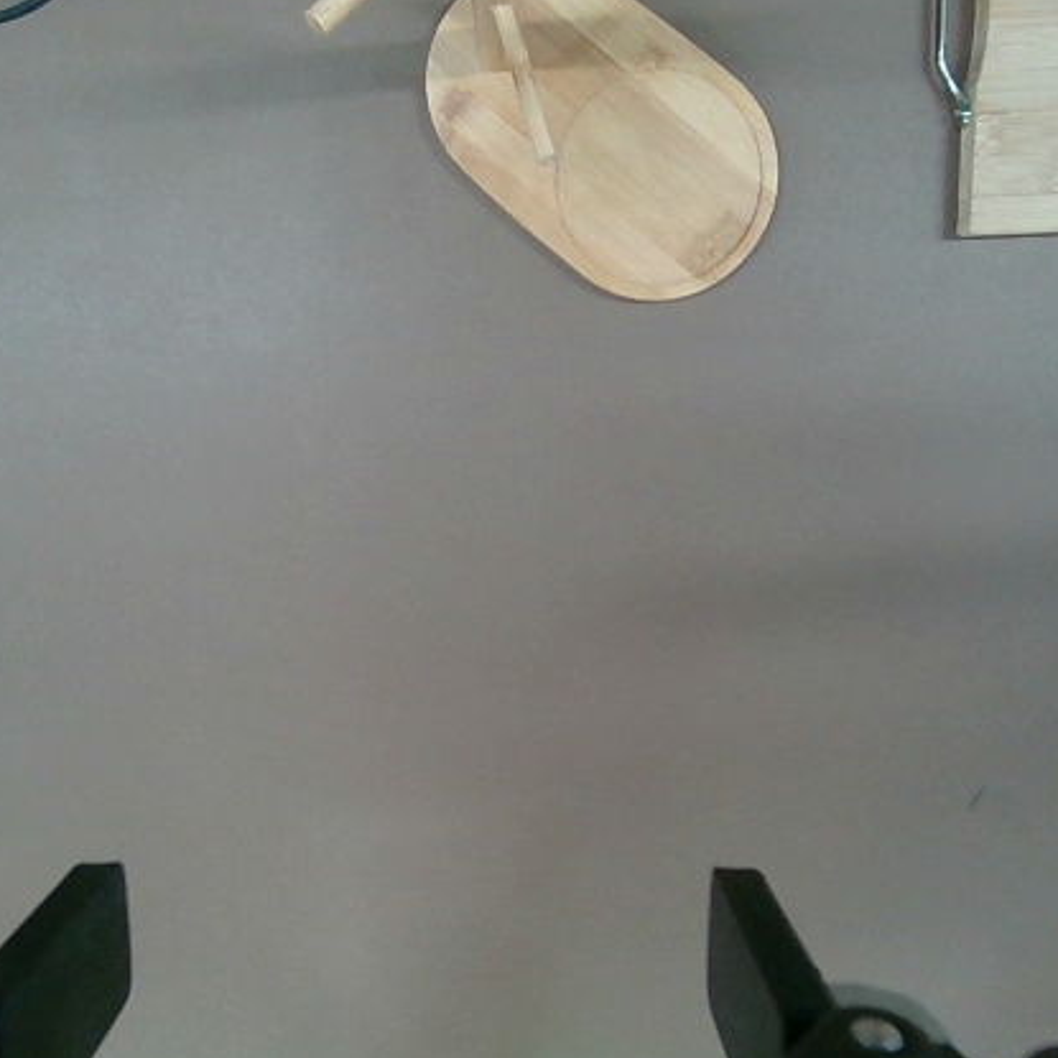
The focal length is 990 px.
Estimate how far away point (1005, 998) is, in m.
0.681
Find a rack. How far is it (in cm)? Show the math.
Location: (585, 110)
Edge pixels: (479, 185), (636, 4)
Span in pixels = sqrt((636 - 479)**2 + (185 - 4)**2) = 240 px
Physical span ~ 13.1 cm
Distance from the camera = focal length * physical span / span in pixels = 990 * 13.1 / 240 = 54.0 cm
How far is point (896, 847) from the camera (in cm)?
65.9
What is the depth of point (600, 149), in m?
0.565
